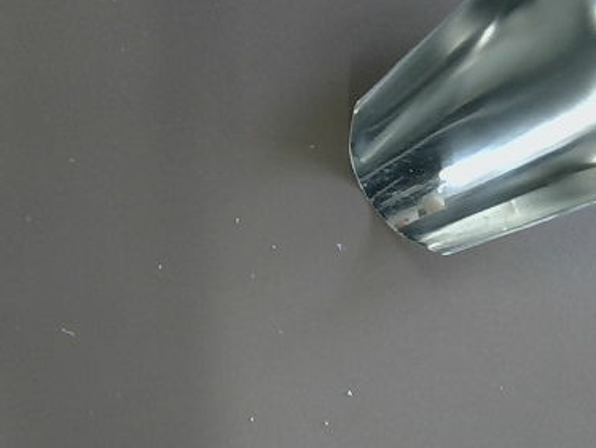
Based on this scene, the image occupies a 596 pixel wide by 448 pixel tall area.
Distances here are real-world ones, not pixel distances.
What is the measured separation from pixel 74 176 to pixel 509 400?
207 mm

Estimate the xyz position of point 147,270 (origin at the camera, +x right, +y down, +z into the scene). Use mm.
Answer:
(-63, 19, 311)

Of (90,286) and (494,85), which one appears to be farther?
(90,286)

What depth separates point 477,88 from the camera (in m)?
0.29

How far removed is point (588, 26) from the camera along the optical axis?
0.28 meters

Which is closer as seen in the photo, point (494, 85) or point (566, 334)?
point (494, 85)

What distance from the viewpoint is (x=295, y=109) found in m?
0.31

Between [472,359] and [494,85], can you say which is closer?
[494,85]

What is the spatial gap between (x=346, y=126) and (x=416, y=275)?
69 mm

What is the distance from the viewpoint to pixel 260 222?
31.0cm

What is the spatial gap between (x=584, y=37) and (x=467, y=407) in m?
0.16

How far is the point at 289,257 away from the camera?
1.018ft

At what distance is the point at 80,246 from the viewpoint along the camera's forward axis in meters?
0.31

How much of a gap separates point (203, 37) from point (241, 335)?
0.12 metres

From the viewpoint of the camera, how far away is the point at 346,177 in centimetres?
31.0

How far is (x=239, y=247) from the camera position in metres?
0.31

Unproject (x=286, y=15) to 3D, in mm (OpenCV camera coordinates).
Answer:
(-5, -86, 306)

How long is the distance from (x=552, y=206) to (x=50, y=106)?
8.15 inches

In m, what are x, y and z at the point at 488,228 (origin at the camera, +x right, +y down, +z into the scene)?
(0.077, 0.002, 0.294)

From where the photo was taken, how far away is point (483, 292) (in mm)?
311

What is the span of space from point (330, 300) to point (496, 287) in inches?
2.80
